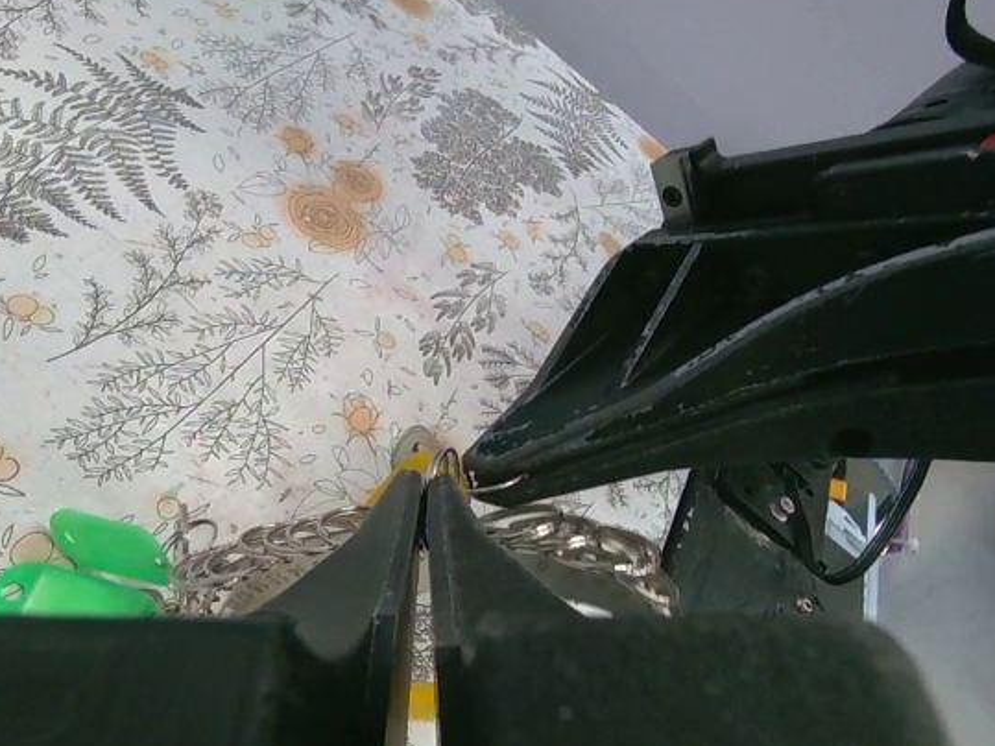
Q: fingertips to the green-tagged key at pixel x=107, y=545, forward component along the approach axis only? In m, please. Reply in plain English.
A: The approach depth from the fingertips to the green-tagged key at pixel x=107, y=545 is about 0.026 m.
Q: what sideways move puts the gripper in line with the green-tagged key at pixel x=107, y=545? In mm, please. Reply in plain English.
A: The TCP must translate sideways to align with the green-tagged key at pixel x=107, y=545, by 100 mm to the left.
